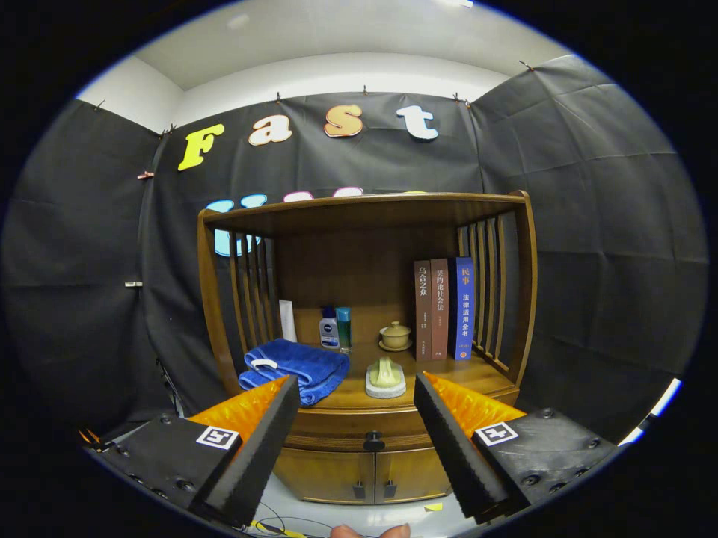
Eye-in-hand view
Tell me the distance from the viewpoint to the dark blue book at (464, 310). Report lengths in mm.
483 mm.
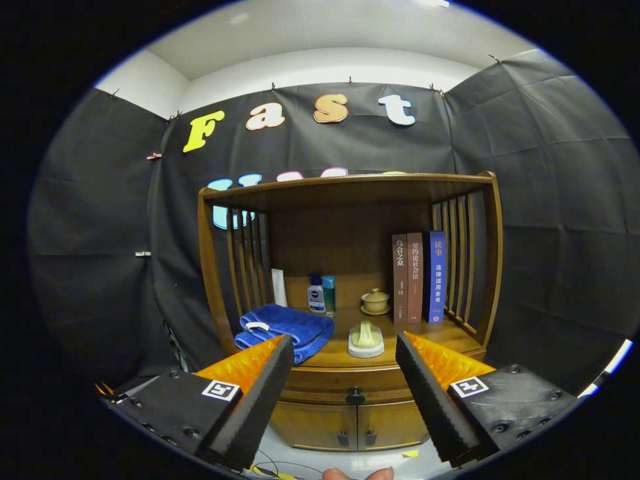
Tell me the distance from the viewpoint to the saucer at (376, 311). Report lengths in mm.
560 mm.
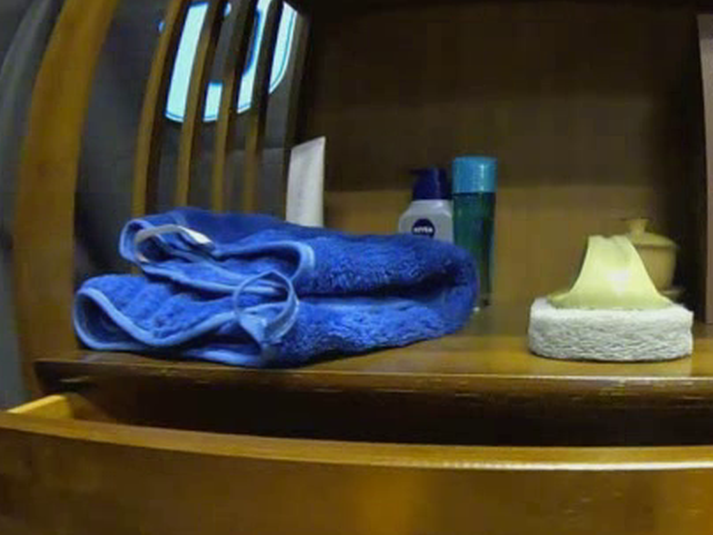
Tell me the distance from the viewpoint to the point at (507, 339). Report lengths in mm.
282 mm.
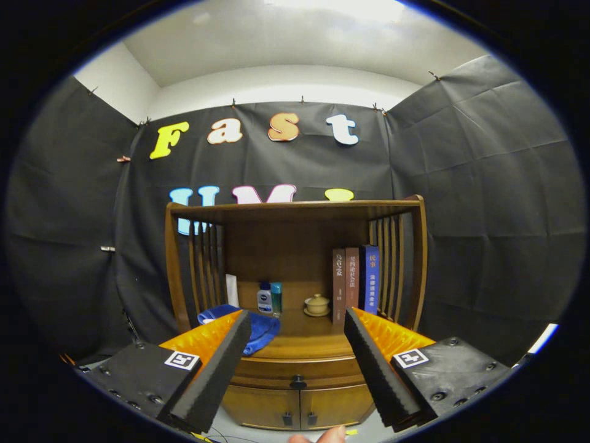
Tell me the distance from the viewpoint to the shut drawer at (299, 371). Report lengths in mm.
314 mm.
